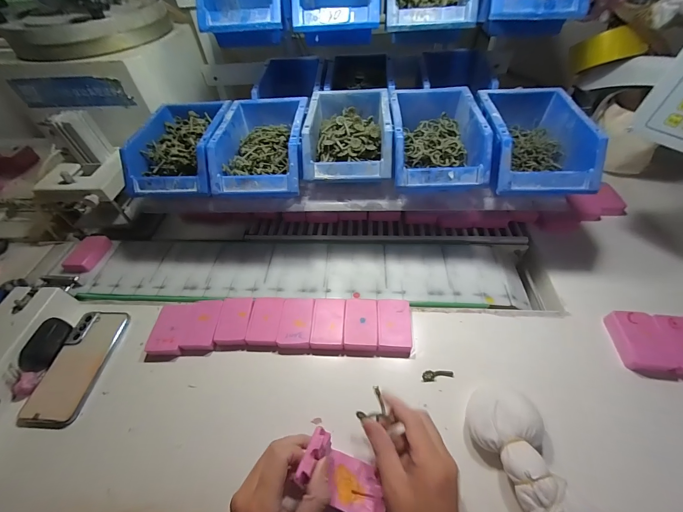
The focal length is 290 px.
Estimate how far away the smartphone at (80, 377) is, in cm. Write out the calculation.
Opposite edges: (114, 313), (38, 428)
True span parallel to the image plane ≈ 18.7 cm
Span in the image = sqrt((114 - 38)^2 + (428 - 313)^2) = 138 px
Depth = focal length * true span / span in the image = 290 * 18.7 / 138 = 39.3 cm
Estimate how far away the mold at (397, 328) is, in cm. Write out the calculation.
Opposite edges: (394, 299), (395, 357)
True span parallel to the image plane ≈ 7.9 cm
Span in the image = sqrt((395 - 394)^2 + (357 - 299)^2) = 58 px
Depth = focal length * true span / span in the image = 290 * 7.9 / 58 = 39.5 cm
